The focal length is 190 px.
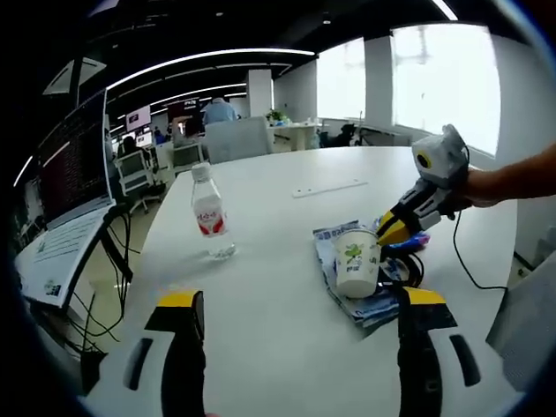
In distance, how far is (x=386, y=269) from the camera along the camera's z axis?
0.269 meters

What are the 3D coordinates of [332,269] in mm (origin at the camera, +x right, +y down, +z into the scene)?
(87, 98, 282)

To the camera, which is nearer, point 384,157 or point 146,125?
point 384,157

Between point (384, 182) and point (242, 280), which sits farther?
point (384, 182)

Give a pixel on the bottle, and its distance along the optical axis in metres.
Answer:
(207, 216), 0.286 metres

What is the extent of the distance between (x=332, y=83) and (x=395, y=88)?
5.801 feet

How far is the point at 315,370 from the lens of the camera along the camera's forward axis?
15.2 centimetres

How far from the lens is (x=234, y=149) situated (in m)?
1.233

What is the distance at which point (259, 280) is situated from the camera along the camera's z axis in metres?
0.288

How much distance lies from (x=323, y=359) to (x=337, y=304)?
0.286ft

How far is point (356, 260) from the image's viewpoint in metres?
0.220

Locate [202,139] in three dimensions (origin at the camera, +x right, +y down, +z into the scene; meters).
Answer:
(-0.898, -0.805, 1.968)

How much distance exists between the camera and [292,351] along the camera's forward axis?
0.179m

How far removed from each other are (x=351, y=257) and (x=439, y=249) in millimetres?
260

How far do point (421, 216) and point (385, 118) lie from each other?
303.9 cm

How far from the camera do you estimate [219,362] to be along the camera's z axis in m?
0.165

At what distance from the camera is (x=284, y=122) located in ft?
10.966

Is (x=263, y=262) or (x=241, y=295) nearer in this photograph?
(x=241, y=295)
